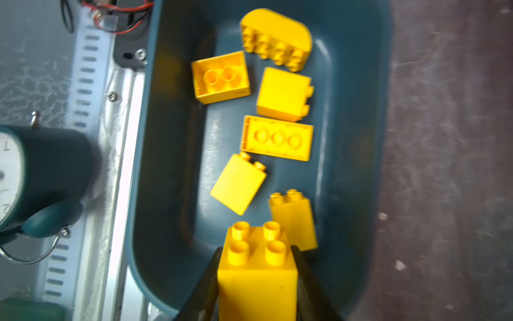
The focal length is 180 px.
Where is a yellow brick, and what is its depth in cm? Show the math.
Position in the image: (257, 271)
Endpoints: (217, 271), (297, 271)
Size in pixels = 297 - 217 = 80 px
Actual size ≈ 3.0 cm
Distance = focal length × actual size / size in pixels = 180 × 3.0 / 80 = 6.8 cm
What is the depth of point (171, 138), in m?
0.156
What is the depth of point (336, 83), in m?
0.177
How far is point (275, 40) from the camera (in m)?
0.156
